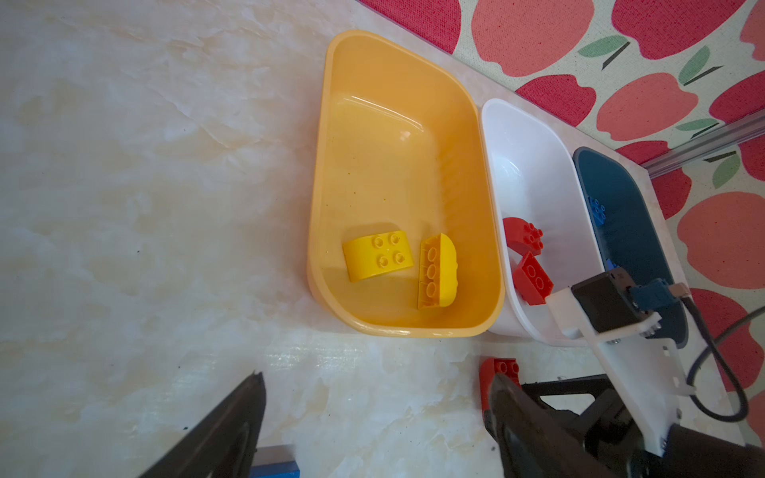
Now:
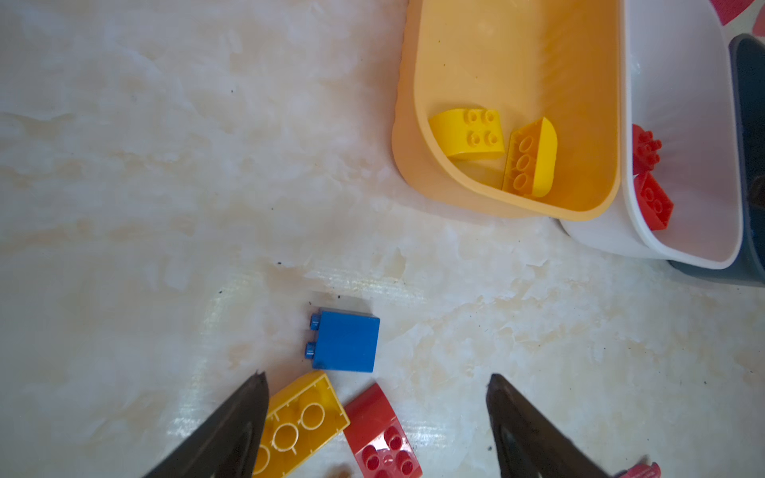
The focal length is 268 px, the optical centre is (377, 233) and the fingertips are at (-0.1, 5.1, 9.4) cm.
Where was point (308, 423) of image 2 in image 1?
out of view
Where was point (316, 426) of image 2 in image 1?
out of view
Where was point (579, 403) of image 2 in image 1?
out of view
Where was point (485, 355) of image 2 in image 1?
[420, 472]
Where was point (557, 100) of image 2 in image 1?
[453, 212]
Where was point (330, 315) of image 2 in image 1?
out of view
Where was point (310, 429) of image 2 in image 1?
out of view
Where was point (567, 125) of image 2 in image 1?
[462, 235]
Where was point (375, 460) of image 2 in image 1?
out of view
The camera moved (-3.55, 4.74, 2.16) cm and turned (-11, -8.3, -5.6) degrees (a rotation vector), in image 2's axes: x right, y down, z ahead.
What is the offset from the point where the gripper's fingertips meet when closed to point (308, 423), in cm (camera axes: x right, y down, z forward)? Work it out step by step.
Same point in image 1: out of view, so can't triangulate
Estimated depth ≈ 15.1 cm
Right of the camera ≈ -3.9 cm
Down from the camera ≈ 10.1 cm
Offset = (right, down, depth) − fingertips = (-3.9, 10.1, 15.1) − (-0.1, 5.1, 9.4) = (-3.8, 5.0, 5.7) cm
Between the fingers? no
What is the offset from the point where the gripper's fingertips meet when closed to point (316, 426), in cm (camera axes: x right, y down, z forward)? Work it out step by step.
Same point in image 1: out of view, so can't triangulate
Estimated depth ≈ 15.2 cm
Right of the camera ≈ -3.5 cm
Down from the camera ≈ 10.3 cm
Offset = (right, down, depth) − fingertips = (-3.5, 10.3, 15.2) − (-0.1, 5.1, 9.4) = (-3.4, 5.2, 5.8) cm
Between the fingers? no
